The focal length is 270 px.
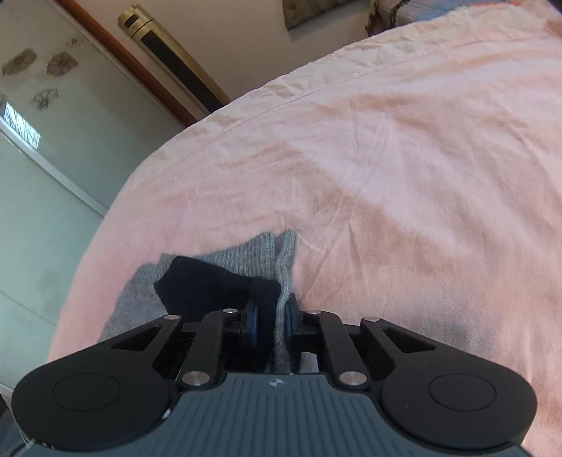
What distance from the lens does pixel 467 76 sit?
16.9 cm

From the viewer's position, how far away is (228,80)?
115.1 centimetres

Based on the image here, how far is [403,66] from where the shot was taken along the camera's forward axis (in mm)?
237

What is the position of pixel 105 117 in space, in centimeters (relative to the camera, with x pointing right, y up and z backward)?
(-79.6, 51.4, -95.2)

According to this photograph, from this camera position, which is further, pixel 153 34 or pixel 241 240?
pixel 153 34

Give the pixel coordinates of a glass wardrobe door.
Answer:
[34, 176]

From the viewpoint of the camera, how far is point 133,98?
112.0 centimetres

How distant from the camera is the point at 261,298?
0.447 ft

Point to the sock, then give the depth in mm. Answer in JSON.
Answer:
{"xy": [243, 259], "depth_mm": 184}

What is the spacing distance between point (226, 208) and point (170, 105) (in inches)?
53.10

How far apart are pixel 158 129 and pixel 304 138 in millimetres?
1264

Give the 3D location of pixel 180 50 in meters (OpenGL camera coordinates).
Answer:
(-0.422, 0.765, -0.896)

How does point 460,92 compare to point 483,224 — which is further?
point 460,92

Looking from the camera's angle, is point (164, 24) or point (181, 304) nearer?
point (181, 304)

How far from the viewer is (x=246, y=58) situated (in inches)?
41.73

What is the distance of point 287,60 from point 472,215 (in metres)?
1.214

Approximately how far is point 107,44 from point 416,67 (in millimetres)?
1516

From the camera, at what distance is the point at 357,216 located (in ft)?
0.542

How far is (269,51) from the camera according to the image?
102.6 cm
